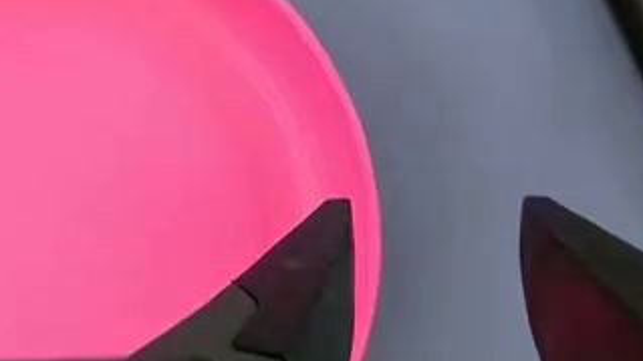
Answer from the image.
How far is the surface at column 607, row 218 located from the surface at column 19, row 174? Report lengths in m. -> 0.193 metres
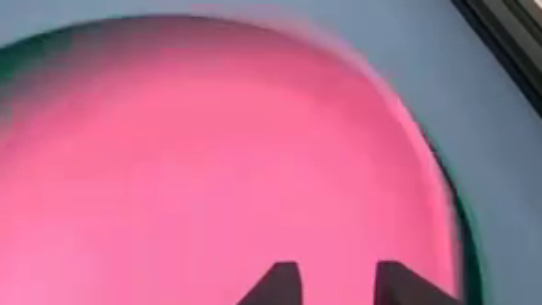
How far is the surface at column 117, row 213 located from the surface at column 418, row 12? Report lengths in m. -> 0.176 metres
